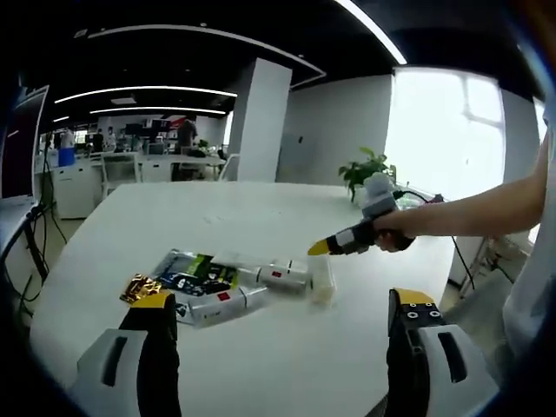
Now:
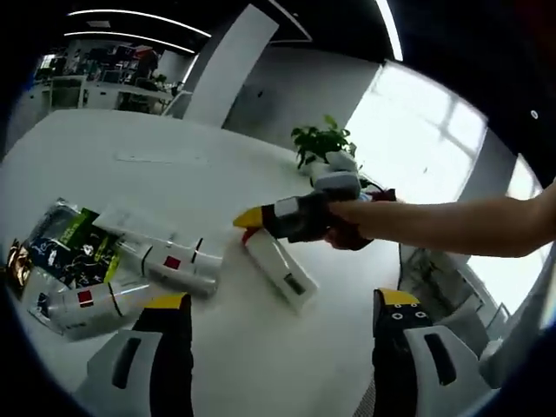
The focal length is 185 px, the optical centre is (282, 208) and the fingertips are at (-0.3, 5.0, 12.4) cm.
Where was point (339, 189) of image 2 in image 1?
[380, 212]
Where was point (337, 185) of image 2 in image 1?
[378, 210]
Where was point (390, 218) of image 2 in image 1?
[422, 219]
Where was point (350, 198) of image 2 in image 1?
[388, 212]
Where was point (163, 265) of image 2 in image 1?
[272, 276]
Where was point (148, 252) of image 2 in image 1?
[259, 270]
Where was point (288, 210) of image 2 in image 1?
[347, 240]
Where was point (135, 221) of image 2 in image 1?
[245, 257]
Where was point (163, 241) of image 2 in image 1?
[268, 264]
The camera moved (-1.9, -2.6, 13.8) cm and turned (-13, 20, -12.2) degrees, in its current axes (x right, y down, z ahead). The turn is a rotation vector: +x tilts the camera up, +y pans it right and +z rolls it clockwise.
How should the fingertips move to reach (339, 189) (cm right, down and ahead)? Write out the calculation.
In image 1: (380, 212)
Lens distortion: too large to triangulate
Depth by eye ≈ 23.9 cm
Right of the camera ≈ 7.6 cm
Down from the camera ≈ -2.5 cm
From the fingertips = (right, down, depth) - fingertips = (7.6, -2.5, 23.9) - (-0.3, 5.0, 12.4) = (7.9, -7.5, 11.5) cm
Between the fingers? no
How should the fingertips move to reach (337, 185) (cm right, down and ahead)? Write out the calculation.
In image 1: (378, 210)
Lens distortion: too large to triangulate
Depth by eye ≈ 24.0 cm
Right of the camera ≈ 7.4 cm
Down from the camera ≈ -3.1 cm
From the fingertips = (right, down, depth) - fingertips = (7.4, -3.1, 24.0) - (-0.3, 5.0, 12.4) = (7.7, -8.1, 11.6) cm
Between the fingers? no
